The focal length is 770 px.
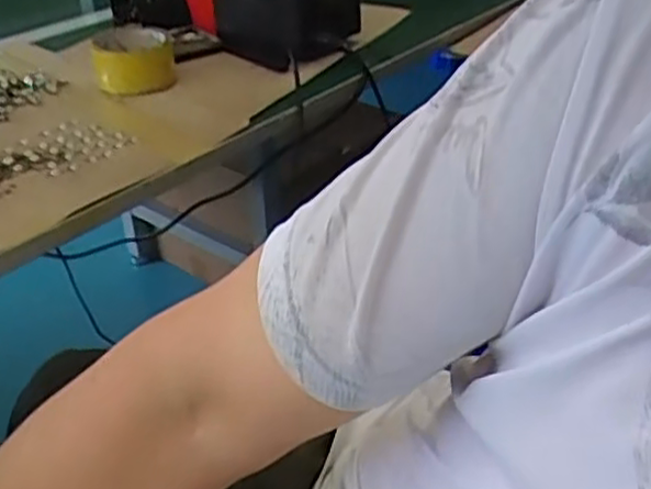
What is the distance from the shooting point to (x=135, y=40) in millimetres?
869

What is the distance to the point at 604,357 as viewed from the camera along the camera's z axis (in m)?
0.226

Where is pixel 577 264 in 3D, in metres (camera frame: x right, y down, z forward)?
(0.077, 0.006, 0.233)

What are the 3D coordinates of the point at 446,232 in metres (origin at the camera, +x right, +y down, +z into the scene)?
(0.041, -0.004, 0.258)

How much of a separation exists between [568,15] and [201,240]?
1.562 m

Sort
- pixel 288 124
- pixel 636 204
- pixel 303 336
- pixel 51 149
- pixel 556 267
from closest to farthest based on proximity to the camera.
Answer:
pixel 636 204
pixel 556 267
pixel 303 336
pixel 51 149
pixel 288 124

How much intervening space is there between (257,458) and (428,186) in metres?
0.182

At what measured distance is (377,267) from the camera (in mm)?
278

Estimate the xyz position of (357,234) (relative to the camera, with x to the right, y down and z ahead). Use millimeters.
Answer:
(12, -4, 293)

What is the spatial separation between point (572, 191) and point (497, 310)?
6.2cm

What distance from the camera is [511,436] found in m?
0.275

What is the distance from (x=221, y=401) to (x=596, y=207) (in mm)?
205

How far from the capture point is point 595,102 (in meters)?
0.218

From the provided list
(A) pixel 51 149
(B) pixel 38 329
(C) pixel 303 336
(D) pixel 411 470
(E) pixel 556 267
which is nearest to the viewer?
(E) pixel 556 267

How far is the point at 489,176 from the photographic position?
244 mm

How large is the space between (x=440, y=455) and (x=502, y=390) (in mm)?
104

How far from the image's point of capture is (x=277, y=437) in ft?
1.177

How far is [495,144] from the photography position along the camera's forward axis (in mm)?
242

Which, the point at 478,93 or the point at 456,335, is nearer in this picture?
the point at 478,93

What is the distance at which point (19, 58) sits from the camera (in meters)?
0.940

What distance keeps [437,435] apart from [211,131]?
1.581 ft

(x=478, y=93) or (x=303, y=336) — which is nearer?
(x=478, y=93)

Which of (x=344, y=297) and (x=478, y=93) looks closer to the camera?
(x=478, y=93)
